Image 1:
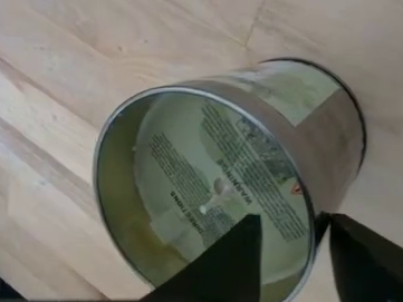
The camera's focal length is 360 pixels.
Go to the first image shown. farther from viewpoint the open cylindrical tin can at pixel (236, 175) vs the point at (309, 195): open cylindrical tin can at pixel (236, 175)
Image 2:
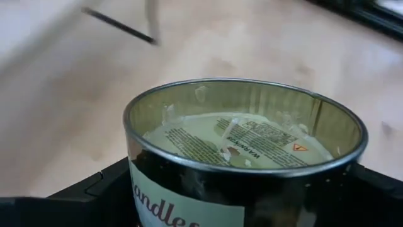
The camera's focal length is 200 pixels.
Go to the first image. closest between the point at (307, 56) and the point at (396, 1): point at (396, 1)
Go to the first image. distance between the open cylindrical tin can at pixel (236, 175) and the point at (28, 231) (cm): 27.7
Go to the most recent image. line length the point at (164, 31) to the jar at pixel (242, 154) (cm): 34.2
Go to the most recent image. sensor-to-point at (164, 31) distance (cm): 37.9
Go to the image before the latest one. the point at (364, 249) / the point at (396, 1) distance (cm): 11.1
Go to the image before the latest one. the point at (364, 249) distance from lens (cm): 7.3
